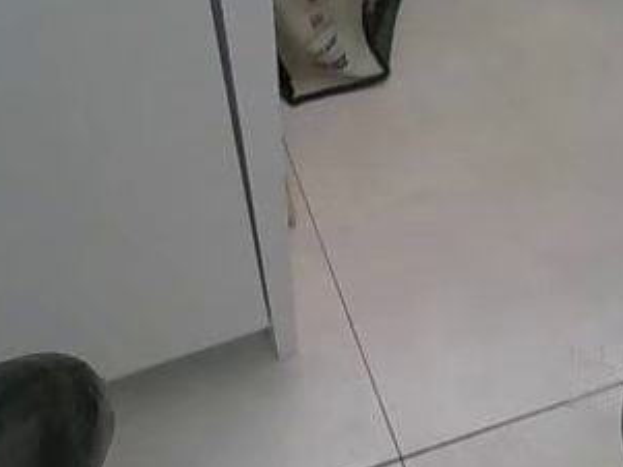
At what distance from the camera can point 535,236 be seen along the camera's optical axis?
28.64 inches

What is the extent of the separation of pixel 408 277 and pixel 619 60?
0.313 metres

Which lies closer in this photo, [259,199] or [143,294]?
[259,199]

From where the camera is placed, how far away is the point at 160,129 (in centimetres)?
37.1

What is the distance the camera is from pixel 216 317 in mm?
662

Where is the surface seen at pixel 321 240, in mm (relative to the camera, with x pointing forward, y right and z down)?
(717, 8, 7)

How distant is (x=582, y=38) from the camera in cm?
82.4

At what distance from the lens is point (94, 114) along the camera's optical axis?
1.136 feet

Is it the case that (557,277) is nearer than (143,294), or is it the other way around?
(143,294)

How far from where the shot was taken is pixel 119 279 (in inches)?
20.43

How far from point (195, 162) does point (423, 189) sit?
14.44 inches

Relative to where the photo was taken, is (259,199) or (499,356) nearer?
(259,199)

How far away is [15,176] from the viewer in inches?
14.50

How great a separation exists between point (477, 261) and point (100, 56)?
46.6 cm

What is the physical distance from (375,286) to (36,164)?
1.277 feet

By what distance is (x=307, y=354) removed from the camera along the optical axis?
0.686 meters

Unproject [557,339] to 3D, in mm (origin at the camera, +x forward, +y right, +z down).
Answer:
(691, 204, 89)

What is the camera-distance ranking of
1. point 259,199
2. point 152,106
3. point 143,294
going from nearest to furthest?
point 152,106 < point 259,199 < point 143,294

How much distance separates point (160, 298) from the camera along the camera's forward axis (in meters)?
0.593

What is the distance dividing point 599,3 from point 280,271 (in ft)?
1.549

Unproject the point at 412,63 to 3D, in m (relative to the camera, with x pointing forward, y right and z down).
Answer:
(0.786, 0.093, -0.155)

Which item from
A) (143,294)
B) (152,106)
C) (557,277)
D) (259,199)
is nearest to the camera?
(152,106)

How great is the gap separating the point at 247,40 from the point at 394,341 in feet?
1.322
